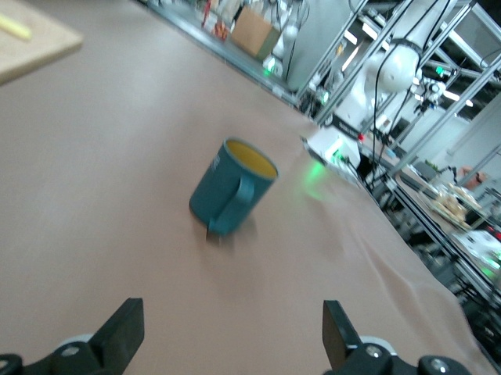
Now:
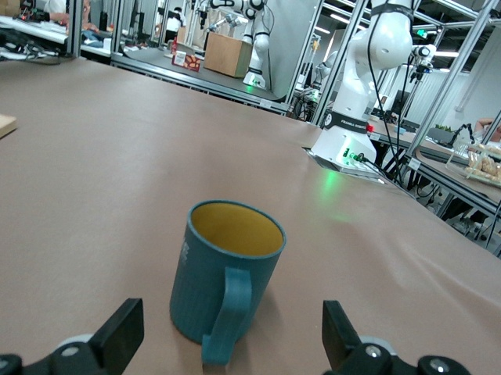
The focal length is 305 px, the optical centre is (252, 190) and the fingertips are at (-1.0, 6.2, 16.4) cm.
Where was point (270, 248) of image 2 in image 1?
[269, 174]
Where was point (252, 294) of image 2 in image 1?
[253, 195]
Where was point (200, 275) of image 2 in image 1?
[223, 179]
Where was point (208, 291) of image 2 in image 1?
[225, 190]
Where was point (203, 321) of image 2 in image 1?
[215, 208]
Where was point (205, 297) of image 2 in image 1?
[221, 193]
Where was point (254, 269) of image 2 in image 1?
[257, 183]
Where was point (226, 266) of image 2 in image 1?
[242, 175]
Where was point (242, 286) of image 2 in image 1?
[249, 188]
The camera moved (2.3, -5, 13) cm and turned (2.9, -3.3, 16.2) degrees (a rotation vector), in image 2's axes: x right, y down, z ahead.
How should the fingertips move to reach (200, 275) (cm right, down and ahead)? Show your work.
Match in image 1: (223, 179)
Lens distortion: small
Without the rotation = (223, 179) rotated by (-2.9, 3.3, -16.2) degrees = (241, 200)
Parallax in y = 200 − 275 = -75 px
Pixels from centre = 200 − 190 = 10 px
Depth = (focal length × move down − pixels from centre × move ahead) ÷ parallax = (305 × (-5) − 10 × 13) ÷ (-75) = (-1525 − 130) ÷ (-75) = -1655 ÷ (-75) = 22.1 cm
Right of the camera = (x − centre x) × depth ÷ focal length = (200 − 252) × 22.1 ÷ 305 = -3.8 cm
Down from the camera = (y − centre y) × depth ÷ focal length = (275 − 190) × 22.1 ÷ 305 = 6.2 cm
Offset = (right, down, depth) − fingertips = (-3.8, 6.2, 22.1) − (-1.0, 6.2, 16.4) = (-2.8, 0.0, 5.7) cm
Would closing now pinch that exact spot? no
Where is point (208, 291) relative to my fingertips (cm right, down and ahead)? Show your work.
Match in image 1: (225, 190)
Lens distortion: small
Without the rotation = (225, 190) rotated by (-2.9, 3.3, -16.2) degrees = (246, 210)
Parallax in y = 210 − 291 = -81 px
Pixels from centre = 210 − 190 = 20 px
Depth = (focal length × move down − pixels from centre × move ahead) ÷ parallax = (305 × (-5) − 20 × 13) ÷ (-81) = (-1525 − 260) ÷ (-81) = -1785 ÷ (-81) = 22.0 cm
Right of the camera = (x − centre x) × depth ÷ focal length = (208 − 252) × 22.0 ÷ 305 = -3.2 cm
Down from the camera = (y − centre y) × depth ÷ focal length = (291 − 190) × 22.0 ÷ 305 = 7.3 cm
Offset = (right, down, depth) − fingertips = (-3.2, 7.3, 22.0) − (-1.0, 6.2, 16.4) = (-2.2, 1.1, 5.6) cm
Would closing now pinch that exact spot? no
